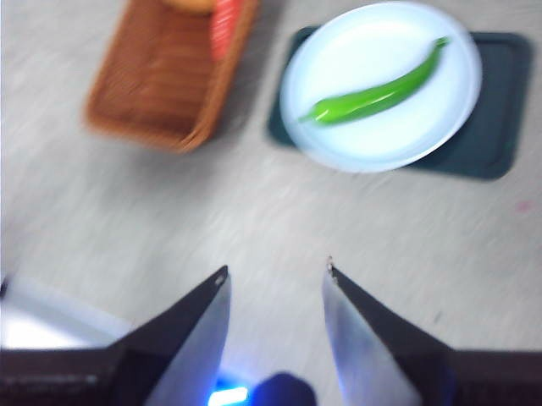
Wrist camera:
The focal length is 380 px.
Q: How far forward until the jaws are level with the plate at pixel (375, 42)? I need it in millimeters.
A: The plate at pixel (375, 42) is 376mm ahead.
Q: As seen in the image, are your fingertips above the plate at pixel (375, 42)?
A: No.
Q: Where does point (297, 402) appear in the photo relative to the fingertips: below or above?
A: Point (297, 402) appears below the fingertips in the photo.
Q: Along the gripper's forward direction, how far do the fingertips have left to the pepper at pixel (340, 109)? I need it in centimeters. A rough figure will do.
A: Close to 31cm.
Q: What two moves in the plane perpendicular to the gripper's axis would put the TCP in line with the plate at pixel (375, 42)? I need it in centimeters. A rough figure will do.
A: Go 11cm right and 8cm up.
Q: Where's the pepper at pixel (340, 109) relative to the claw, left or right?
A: The answer is right.
